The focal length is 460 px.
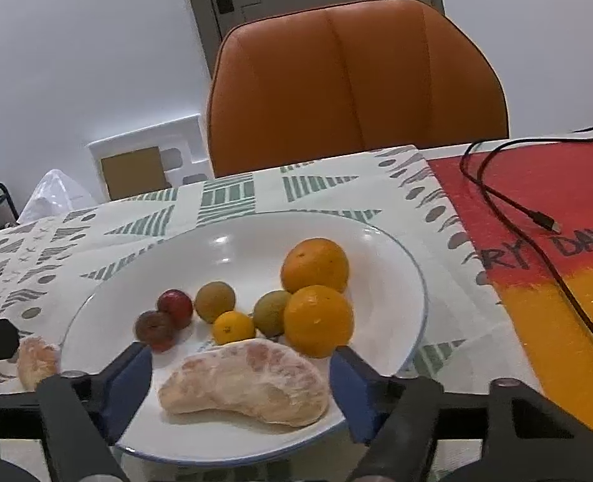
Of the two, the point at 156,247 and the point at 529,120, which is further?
the point at 529,120

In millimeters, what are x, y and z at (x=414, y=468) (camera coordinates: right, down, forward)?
(19, 34, 63)

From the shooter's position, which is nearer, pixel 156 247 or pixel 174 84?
pixel 156 247

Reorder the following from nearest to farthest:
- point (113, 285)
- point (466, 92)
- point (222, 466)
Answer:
point (222, 466), point (113, 285), point (466, 92)

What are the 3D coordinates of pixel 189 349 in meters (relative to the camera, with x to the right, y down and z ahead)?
(-0.065, 0.067, 0.275)

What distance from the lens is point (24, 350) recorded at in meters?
0.280

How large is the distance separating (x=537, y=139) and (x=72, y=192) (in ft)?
5.218

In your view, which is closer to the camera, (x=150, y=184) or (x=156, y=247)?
(x=156, y=247)

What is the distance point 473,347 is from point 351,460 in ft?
0.279

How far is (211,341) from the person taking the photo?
0.913ft

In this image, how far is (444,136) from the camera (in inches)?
28.31

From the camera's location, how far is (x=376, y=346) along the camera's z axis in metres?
0.225

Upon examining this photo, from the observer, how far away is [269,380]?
0.221 m

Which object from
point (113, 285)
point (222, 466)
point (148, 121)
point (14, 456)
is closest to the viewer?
point (222, 466)

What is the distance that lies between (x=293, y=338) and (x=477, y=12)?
1393mm

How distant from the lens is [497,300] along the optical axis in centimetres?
24.1

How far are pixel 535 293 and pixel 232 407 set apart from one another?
0.199 metres

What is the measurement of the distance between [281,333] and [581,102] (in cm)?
96.2

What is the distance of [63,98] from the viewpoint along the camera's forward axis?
1.583 m

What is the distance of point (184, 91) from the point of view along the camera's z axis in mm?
1616

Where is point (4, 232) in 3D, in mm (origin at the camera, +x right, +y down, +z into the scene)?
(-380, -12, 525)

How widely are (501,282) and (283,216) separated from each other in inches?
6.23

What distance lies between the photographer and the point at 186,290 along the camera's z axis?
31.4 cm
